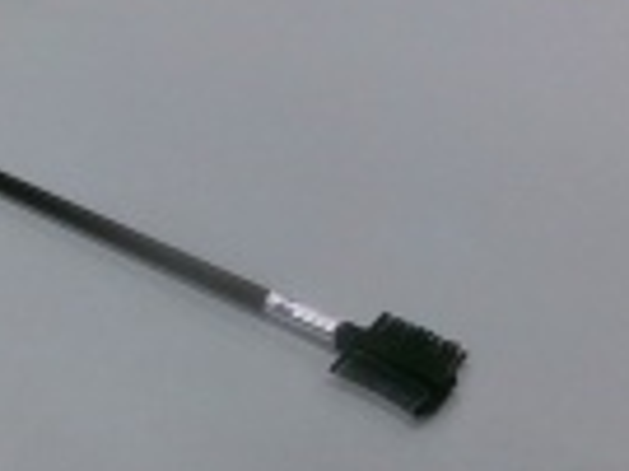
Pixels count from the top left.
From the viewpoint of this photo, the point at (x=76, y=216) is 11.1 in away.
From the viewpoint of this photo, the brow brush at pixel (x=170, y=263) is 10.6 in away.
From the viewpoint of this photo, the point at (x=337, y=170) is 12.2 in away.
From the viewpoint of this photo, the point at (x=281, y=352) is 9.7 in away.
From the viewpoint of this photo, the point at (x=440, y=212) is 11.6 in away.
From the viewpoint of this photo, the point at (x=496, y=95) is 13.7 in away.
